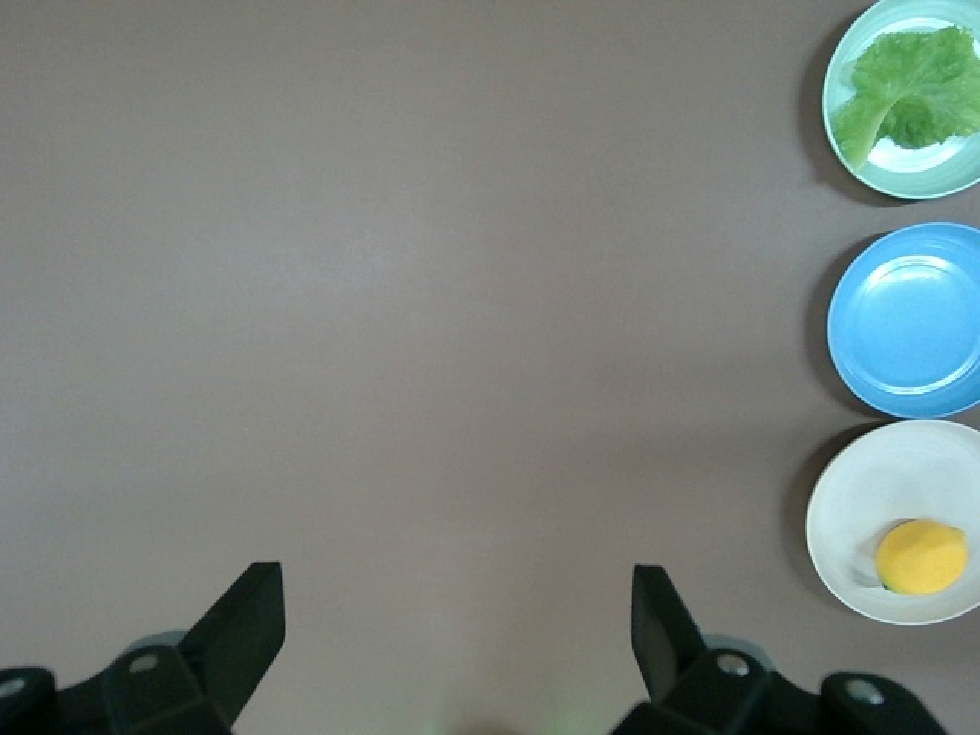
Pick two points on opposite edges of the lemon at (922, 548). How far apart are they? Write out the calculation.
Physical size ≈ 7.6 cm
Edges: (922, 519), (922, 594)
Size in pixels = 594 − 519 = 75 px
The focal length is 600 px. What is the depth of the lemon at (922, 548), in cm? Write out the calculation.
Distance = focal length × physical size / size in pixels = 600 × 7.6 / 75 = 60.8 cm
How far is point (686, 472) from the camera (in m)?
0.651
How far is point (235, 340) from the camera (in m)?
0.659
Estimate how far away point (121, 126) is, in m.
0.636
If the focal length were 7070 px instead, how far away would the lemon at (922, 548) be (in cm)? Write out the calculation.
Distance = focal length × physical size / size in pixels = 7070 × 7.6 / 75 = 716.4 cm
